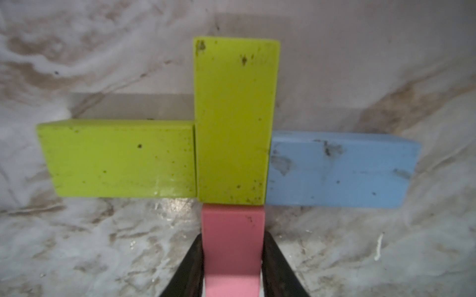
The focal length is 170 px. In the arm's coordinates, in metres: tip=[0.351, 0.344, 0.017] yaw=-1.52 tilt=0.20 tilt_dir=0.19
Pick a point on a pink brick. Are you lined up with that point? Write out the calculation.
Pink brick: at (233, 239)
Spot straight below the gripper: (235, 242)
Offset right in the image ≈ -0.001 m
Offset up in the image ≈ 0.017 m
Image right, in the arm's axes = (cos(yaw), sin(yaw)) = (cos(-1.52), sin(-1.52)) = (0.051, -0.999)
Image up, in the arm's axes = (-sin(yaw), cos(yaw)) = (0.999, 0.051)
Move = offset right × image right + offset up × image up = -0.001 × (0.051, -0.999) + 0.017 × (0.999, 0.051) = (0.017, 0.002) m
Target = tip + move = (0.351, 0.344) + (0.017, 0.002) = (0.368, 0.346) m
Length of the move = √(0.017² + 0.002²) = 0.017 m
Lined up (within 0.02 m)? 0.017 < 0.02, so yes
